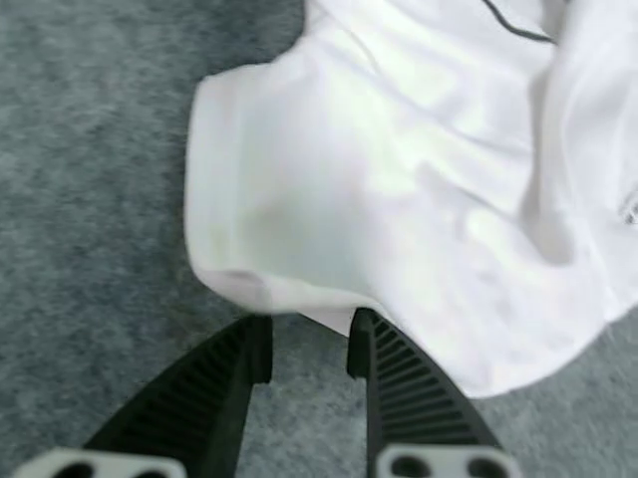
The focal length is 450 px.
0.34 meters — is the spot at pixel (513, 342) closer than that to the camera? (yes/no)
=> Yes
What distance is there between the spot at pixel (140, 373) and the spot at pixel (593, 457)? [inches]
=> Estimated: 6.1 inches.
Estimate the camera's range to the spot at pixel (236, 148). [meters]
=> The camera is 0.136 meters from the spot at pixel (236, 148).
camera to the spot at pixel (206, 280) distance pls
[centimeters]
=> Roughly 13.6 centimeters.
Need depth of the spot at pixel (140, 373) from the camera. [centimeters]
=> It's roughly 12.7 centimeters from the lens.
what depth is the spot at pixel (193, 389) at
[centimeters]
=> It's roughly 9.5 centimeters from the lens.
